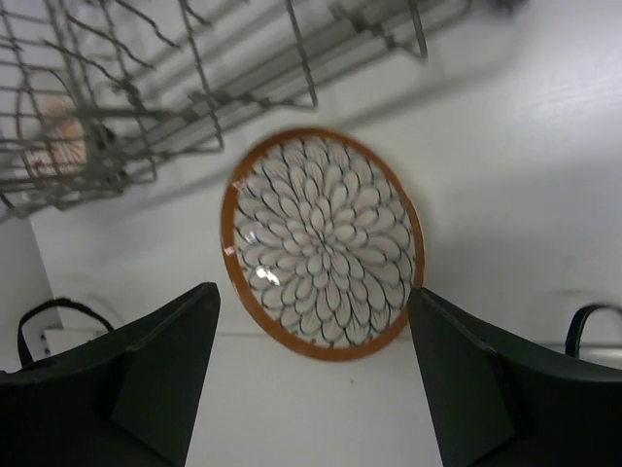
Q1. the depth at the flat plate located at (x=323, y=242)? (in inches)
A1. 13.9

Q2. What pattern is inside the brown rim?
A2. It has pale petal shapes radiating from the center like a flower.

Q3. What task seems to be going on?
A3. The gripper seems to be reaching for a round plate next to a wire rack.

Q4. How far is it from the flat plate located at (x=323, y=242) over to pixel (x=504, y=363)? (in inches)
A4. 11.1

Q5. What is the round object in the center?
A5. Plate

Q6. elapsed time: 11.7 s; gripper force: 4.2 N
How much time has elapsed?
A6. The elapsed time is 11.7 s.

